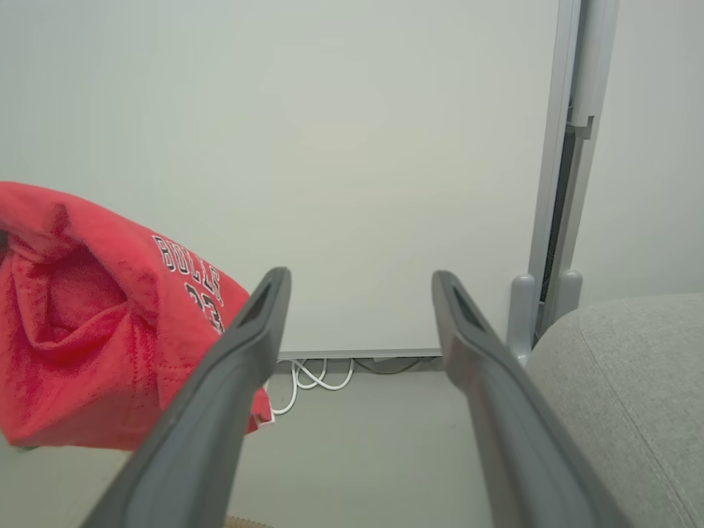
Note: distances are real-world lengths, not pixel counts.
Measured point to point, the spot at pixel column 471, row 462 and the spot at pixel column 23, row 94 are 36.6 inches apart.
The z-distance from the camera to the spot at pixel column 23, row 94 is 21.9 inches.
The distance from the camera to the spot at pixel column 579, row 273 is 24.1 inches.
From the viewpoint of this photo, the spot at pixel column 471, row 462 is 22.4 inches away.
